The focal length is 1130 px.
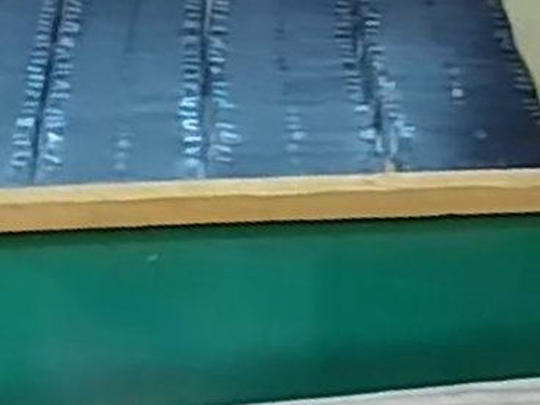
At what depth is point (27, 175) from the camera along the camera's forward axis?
24.25 inches

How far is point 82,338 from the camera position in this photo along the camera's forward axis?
0.570m

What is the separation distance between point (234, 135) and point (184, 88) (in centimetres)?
5.5

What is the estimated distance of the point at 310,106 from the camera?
0.649 metres

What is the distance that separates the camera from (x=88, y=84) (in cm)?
66.9

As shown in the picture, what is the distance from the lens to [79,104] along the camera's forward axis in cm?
65.7

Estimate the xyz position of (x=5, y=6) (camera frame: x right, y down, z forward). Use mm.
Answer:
(-176, -130, 740)

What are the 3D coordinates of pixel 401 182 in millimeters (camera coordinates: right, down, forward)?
(68, -10, 590)

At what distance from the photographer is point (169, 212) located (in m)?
0.585

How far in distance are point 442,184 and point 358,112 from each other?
82mm

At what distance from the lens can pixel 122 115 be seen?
2.130ft

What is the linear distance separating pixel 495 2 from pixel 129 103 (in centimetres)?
24.6

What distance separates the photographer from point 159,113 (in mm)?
649

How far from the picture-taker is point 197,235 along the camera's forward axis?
0.591 meters

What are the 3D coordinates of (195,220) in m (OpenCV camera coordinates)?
(-0.039, 0.009, 0.586)
